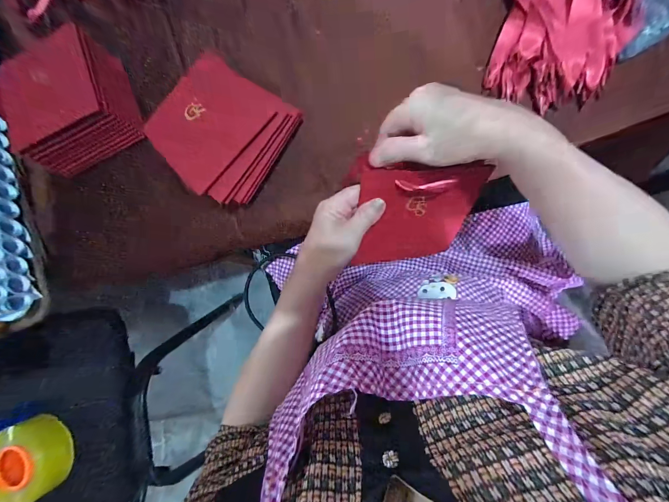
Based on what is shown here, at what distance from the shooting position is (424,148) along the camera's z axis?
0.828 feet

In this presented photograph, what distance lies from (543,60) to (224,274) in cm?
94.2

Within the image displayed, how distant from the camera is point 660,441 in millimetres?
141

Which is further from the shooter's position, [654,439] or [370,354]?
[370,354]

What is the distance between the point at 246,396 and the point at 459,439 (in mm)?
227

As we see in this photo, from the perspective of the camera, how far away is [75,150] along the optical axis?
53.5 centimetres

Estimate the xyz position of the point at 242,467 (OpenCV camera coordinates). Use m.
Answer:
(-0.071, 0.168, 0.224)

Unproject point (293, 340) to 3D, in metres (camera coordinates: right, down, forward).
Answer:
(-0.044, 0.096, 0.311)

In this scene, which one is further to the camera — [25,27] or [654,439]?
[25,27]

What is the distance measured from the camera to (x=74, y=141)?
53.3cm

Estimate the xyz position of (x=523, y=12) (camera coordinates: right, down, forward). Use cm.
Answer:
(21.9, -27.7, 33.6)

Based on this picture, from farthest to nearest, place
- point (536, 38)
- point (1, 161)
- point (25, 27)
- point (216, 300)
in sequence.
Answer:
point (216, 300) → point (25, 27) → point (1, 161) → point (536, 38)

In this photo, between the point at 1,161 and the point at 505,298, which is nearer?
the point at 505,298

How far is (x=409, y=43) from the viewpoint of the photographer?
1.383 feet

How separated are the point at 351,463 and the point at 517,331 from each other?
0.151 m

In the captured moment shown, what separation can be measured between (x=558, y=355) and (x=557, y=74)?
1.041ft

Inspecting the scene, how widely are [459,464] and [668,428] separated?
0.341 feet

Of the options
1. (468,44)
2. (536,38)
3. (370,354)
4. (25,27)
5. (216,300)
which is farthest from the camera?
(216,300)

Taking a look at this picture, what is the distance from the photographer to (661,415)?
0.148 metres

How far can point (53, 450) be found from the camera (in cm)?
48.9

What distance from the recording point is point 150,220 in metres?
0.741

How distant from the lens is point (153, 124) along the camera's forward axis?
0.366m

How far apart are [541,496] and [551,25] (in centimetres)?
43.9
